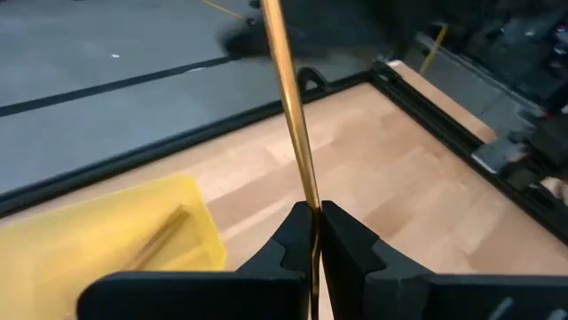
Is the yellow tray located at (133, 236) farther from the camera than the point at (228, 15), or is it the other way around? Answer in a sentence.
My answer is the point at (228, 15).
